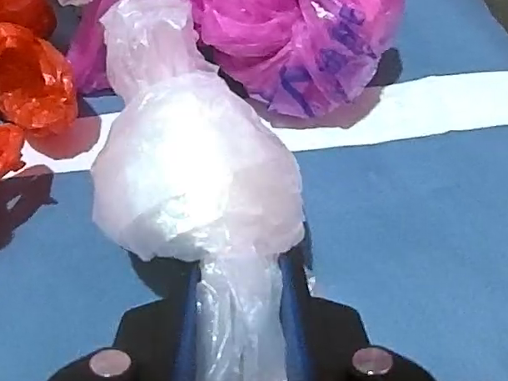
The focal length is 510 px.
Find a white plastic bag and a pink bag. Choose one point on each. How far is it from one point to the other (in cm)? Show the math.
White plastic bag: pixel (193, 171), depth ≈ 11.6 cm
Pink bag: pixel (286, 6), depth ≈ 16.6 cm
Offset across the image ≈ 5.8 cm
Depth offset = 16.6 − 11.6 = 5.0 cm
Distance = √(offset across the image² + depth offset²) = √(5.8² + 5.0²) = 7.7 cm
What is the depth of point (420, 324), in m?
0.13
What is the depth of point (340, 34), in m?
0.16
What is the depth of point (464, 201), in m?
0.16
